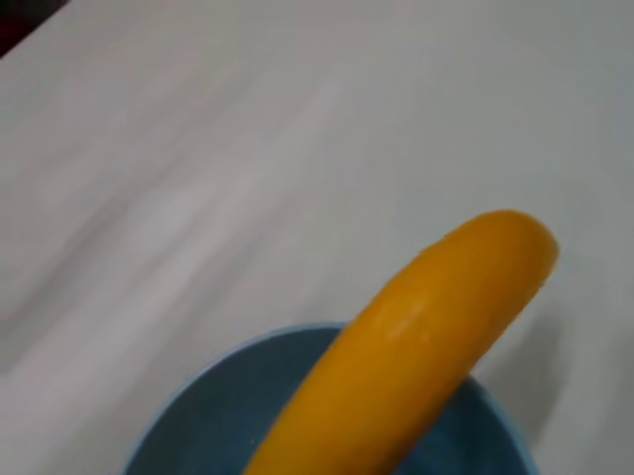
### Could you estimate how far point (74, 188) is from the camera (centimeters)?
42.7 cm.

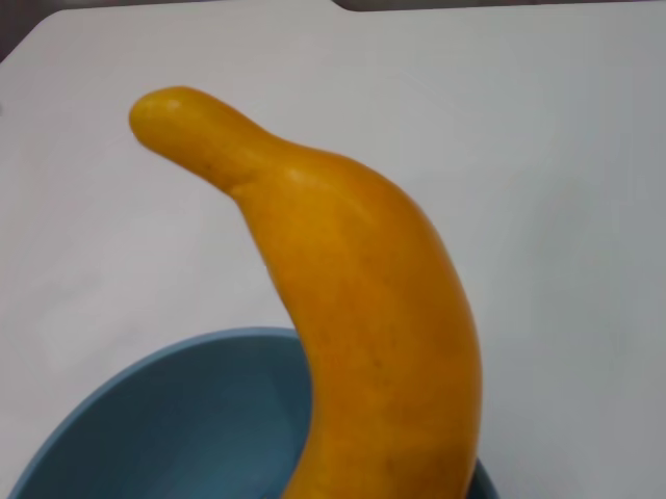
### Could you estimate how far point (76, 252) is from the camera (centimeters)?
42.5 cm.

